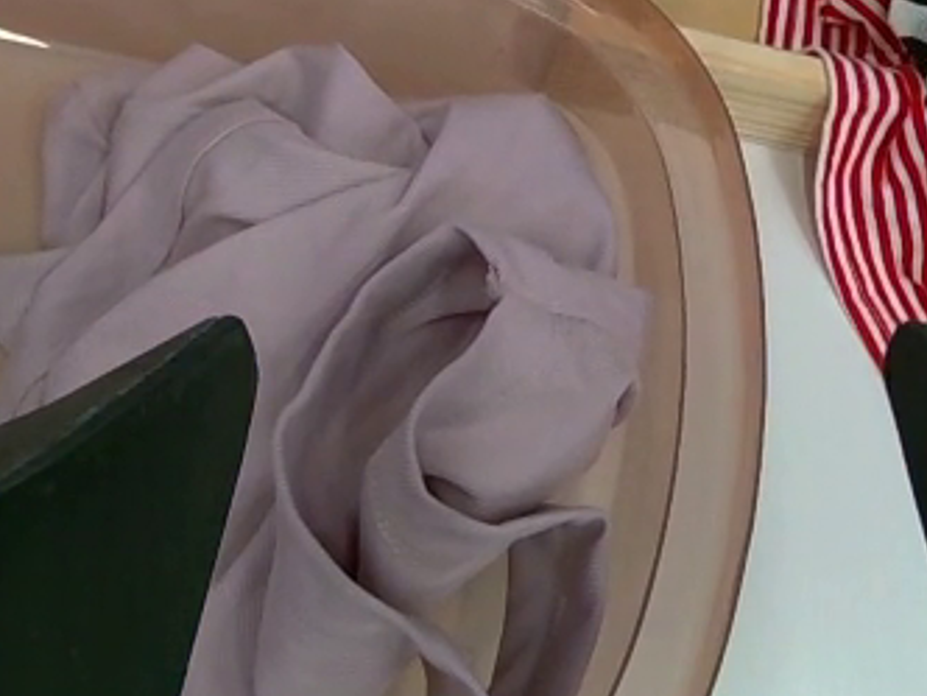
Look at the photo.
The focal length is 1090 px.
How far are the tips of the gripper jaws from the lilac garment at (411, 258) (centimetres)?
17.5cm
